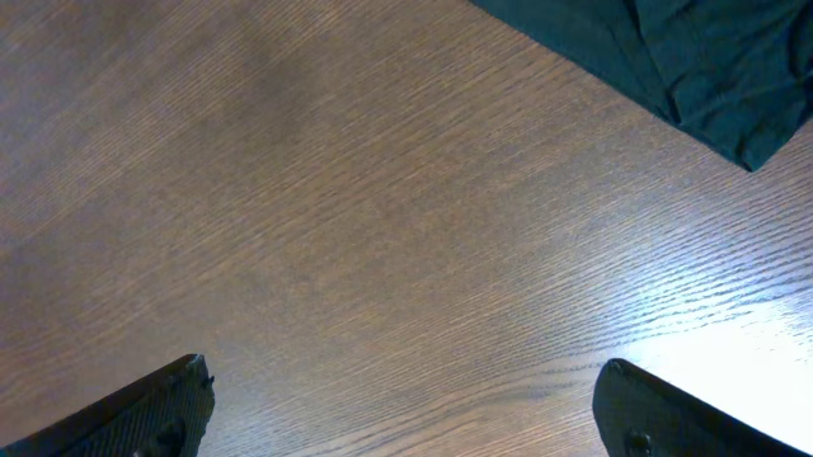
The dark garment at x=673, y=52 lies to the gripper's right.
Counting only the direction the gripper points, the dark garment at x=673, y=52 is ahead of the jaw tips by 6.9 in.
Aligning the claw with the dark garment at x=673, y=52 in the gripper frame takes 5.9 in right and 2.6 in up.
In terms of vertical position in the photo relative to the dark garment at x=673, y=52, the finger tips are further down.
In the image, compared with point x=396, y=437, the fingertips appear higher.
